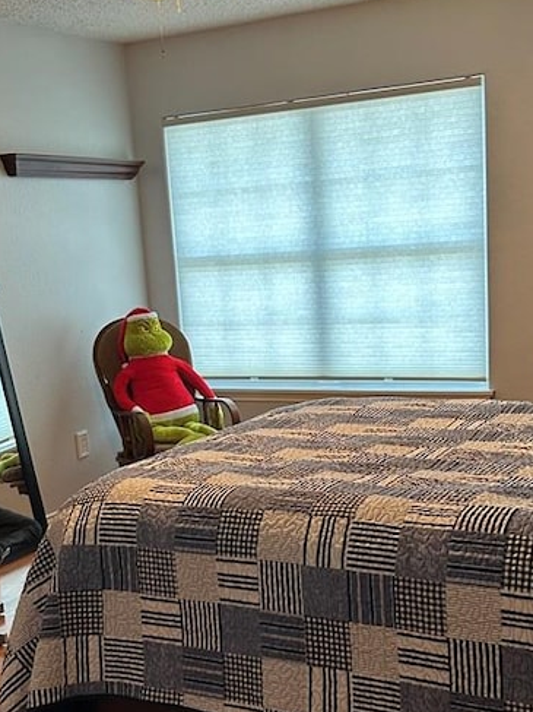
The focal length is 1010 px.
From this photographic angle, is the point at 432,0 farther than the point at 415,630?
Yes

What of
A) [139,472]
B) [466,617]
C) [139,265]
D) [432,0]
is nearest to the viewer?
[466,617]

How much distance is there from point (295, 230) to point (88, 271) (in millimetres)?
1078

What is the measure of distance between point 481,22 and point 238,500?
3.33 metres

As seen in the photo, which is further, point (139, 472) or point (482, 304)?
point (482, 304)

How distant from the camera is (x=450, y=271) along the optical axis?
4915 millimetres

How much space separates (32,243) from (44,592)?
9.85 feet

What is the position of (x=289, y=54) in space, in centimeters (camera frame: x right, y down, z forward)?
(11, -146, 509)

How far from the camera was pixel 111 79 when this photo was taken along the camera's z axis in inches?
213

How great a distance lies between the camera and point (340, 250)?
5.15 meters

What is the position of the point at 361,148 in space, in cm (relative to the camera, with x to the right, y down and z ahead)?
(46, -100, 501)

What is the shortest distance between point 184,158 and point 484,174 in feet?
5.30

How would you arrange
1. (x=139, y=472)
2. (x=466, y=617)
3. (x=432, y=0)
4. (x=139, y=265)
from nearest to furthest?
(x=466, y=617) → (x=139, y=472) → (x=432, y=0) → (x=139, y=265)

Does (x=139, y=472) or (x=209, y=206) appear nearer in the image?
(x=139, y=472)

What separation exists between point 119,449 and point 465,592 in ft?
12.9

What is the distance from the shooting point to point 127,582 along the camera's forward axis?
6.76 ft

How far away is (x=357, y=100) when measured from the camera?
16.3ft

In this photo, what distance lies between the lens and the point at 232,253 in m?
5.43

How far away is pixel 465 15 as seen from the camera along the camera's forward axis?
15.3 ft

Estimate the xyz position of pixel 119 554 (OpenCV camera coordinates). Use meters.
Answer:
(-0.31, 0.41, 2.07)

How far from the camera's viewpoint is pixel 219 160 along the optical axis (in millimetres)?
5371

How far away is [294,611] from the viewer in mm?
1884

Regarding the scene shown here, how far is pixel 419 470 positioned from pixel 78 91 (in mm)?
3617
